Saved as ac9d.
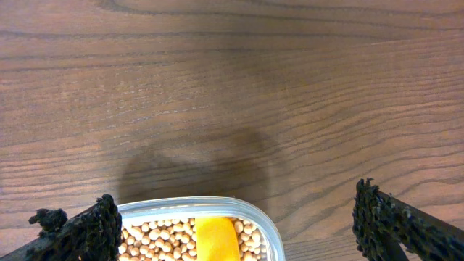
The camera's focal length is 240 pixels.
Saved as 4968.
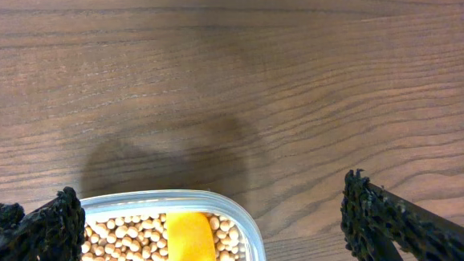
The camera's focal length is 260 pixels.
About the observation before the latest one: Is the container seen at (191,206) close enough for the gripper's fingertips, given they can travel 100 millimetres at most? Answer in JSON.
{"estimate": true}
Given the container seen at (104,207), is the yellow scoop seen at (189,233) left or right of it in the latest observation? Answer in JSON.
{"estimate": "right"}
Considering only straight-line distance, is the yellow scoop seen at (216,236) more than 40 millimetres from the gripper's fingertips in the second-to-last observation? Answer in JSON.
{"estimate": true}
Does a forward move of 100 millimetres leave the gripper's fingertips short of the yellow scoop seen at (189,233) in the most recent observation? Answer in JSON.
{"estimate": false}
